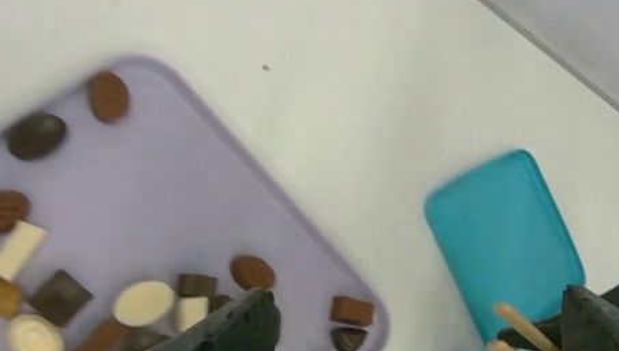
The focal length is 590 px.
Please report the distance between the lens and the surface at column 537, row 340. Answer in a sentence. From where the picture was taken, the surface at column 537, row 340 is about 32.2 cm away.
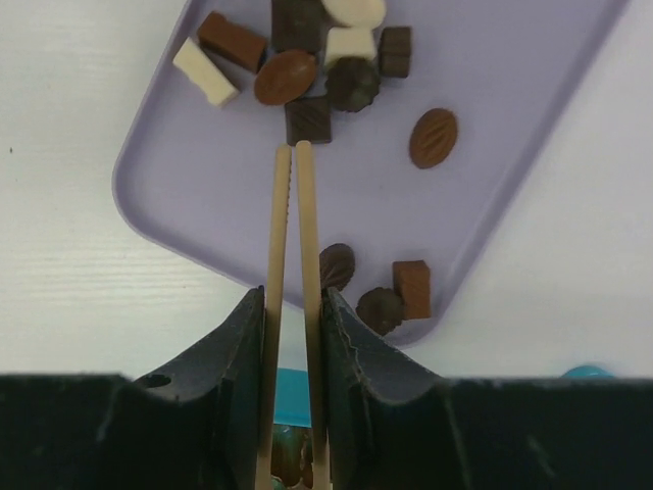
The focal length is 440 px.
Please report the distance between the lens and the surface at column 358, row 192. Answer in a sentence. From where the picture was taken, the surface at column 358, row 192 is about 27.4 cm away.
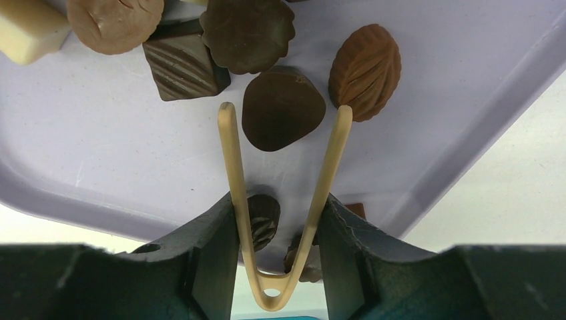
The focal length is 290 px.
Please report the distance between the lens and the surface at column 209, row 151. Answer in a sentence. From where the picture was taken, the surface at column 209, row 151 is about 13.9 cm away.
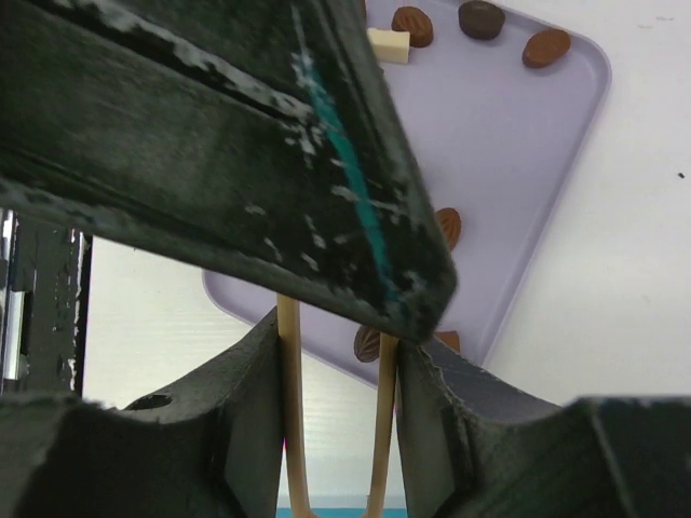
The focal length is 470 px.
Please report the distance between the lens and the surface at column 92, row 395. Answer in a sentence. From where the picture was taken, the surface at column 92, row 395 is about 36.0 cm away.
